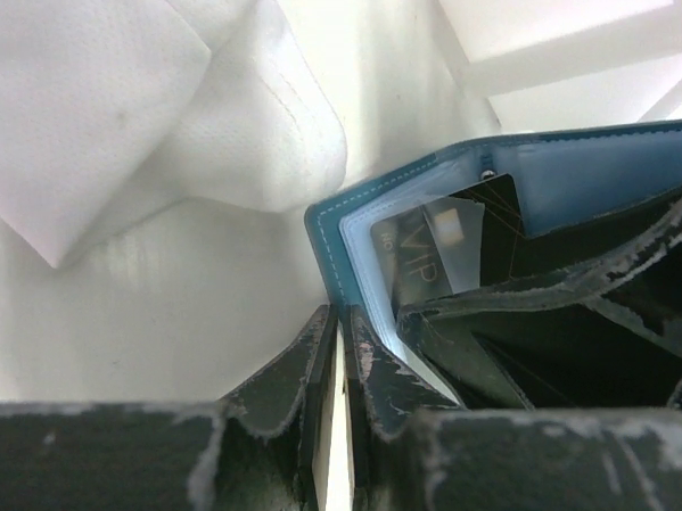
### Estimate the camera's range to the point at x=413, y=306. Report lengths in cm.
14.9 cm

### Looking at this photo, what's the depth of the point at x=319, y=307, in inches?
5.5 in

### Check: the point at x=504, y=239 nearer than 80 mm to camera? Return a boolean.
false

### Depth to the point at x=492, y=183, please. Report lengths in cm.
16.0 cm

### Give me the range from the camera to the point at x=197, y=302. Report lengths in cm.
12.6 cm

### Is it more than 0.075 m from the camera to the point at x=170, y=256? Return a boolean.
true

